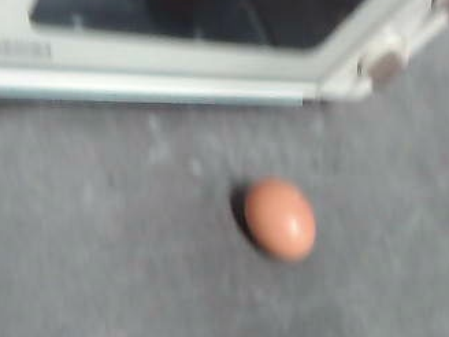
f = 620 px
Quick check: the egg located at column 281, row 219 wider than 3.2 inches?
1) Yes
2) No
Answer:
2) No
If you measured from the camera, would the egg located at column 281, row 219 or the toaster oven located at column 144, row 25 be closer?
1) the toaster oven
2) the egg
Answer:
1) the toaster oven
